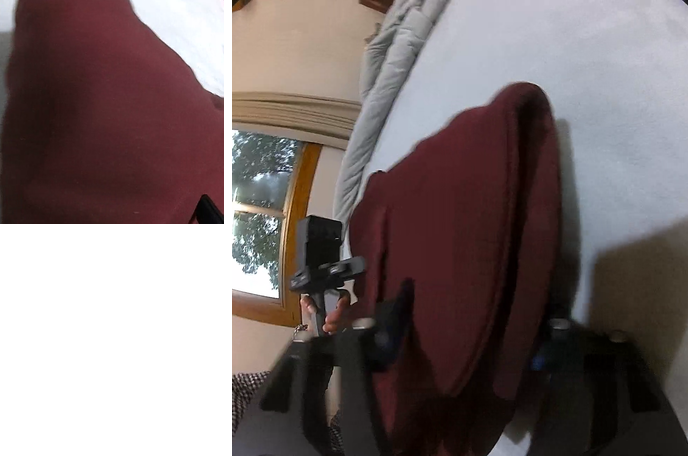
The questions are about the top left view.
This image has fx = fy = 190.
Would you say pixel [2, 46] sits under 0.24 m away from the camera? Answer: Yes
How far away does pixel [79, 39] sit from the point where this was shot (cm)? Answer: 8 cm, roughly.
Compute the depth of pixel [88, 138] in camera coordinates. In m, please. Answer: I'd say 0.07 m.
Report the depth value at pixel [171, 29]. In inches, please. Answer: It's 11 in away.
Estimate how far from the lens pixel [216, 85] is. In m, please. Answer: Depth: 0.35 m.
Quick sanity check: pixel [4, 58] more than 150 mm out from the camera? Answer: No
